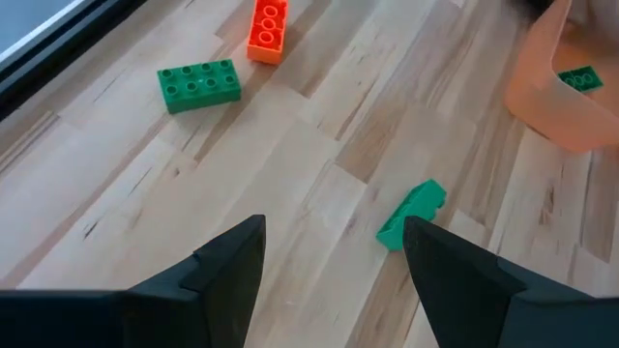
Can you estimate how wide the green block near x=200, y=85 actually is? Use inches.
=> 1.4 inches.
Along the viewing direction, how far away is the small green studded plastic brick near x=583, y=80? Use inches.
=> 14.9 inches.
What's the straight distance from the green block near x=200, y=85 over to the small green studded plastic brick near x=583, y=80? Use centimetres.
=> 44.3 centimetres.
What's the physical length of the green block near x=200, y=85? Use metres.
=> 0.063 metres.
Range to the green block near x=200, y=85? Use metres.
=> 0.269 metres.
